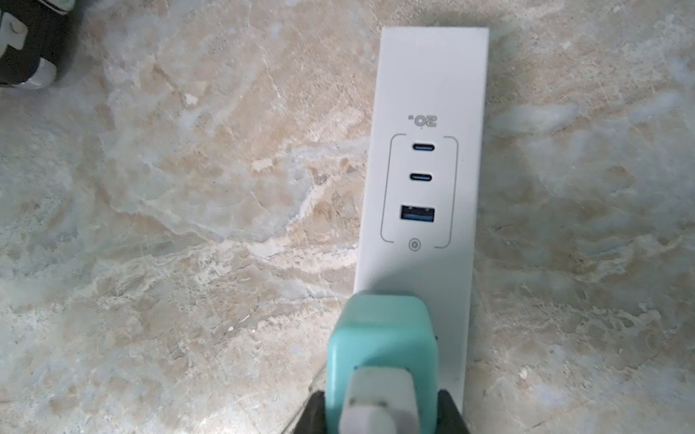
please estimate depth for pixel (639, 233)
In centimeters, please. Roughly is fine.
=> Somewhere near 14 centimeters.
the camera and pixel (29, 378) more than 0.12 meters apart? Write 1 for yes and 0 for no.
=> 1
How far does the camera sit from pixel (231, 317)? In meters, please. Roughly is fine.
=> 0.17 meters, roughly.
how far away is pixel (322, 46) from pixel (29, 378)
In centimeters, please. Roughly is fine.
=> It's about 22 centimeters.
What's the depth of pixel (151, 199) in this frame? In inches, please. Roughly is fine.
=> Maybe 7 inches.
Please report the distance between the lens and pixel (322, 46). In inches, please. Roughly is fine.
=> Looks like 7 inches.
